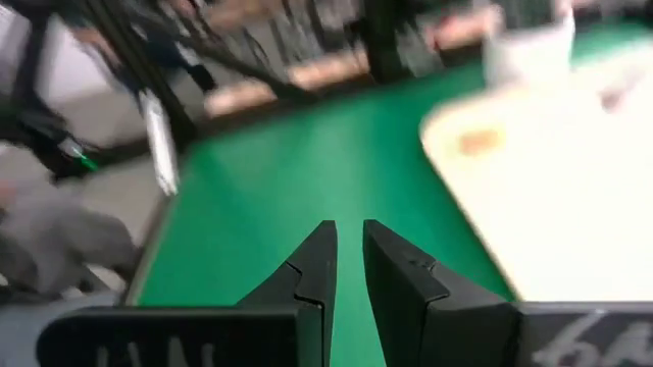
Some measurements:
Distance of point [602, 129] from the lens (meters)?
around 0.385 meters
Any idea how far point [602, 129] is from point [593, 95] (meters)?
around 0.069 meters
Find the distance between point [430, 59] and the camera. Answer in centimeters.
around 52.5 centimeters
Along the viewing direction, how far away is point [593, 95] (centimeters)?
around 42.5 centimeters
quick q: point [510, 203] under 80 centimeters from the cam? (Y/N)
Y
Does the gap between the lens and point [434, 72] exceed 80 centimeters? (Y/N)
N
